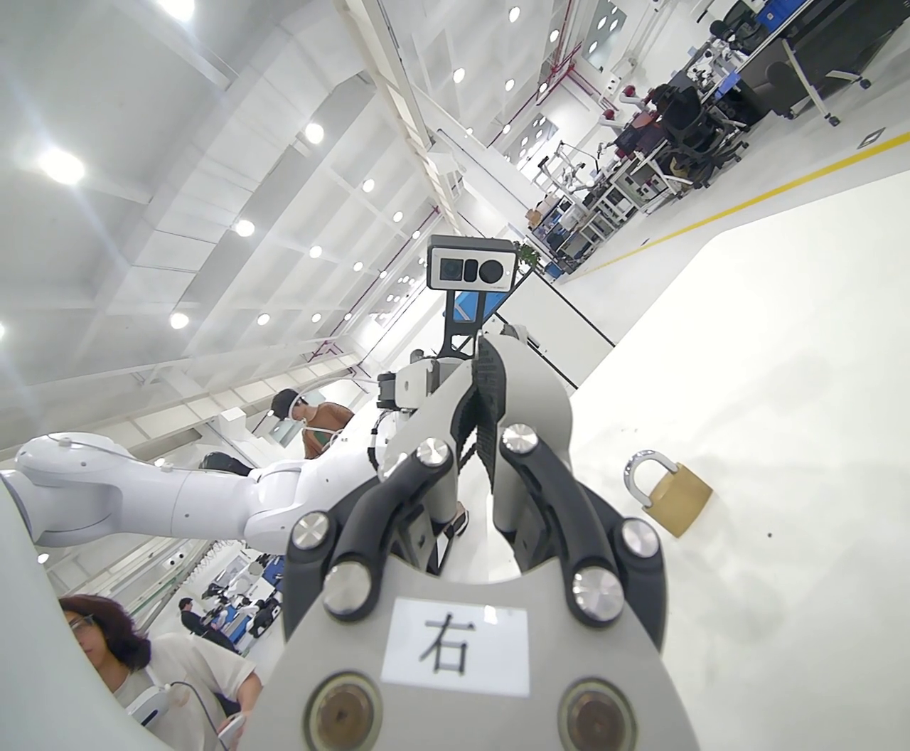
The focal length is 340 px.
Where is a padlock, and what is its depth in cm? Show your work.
Pixel: (677, 499)
Endpoints: (645, 510), (682, 464)
Size in pixels = √((682 - 645)² + (510 - 464)²) = 59 px
True size ≈ 4.3 cm
Depth = focal length · true size / size in pixels = 340 · 4.3 / 59 = 24.8 cm
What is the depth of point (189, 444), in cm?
452.3
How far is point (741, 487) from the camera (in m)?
0.215
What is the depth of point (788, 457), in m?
0.201
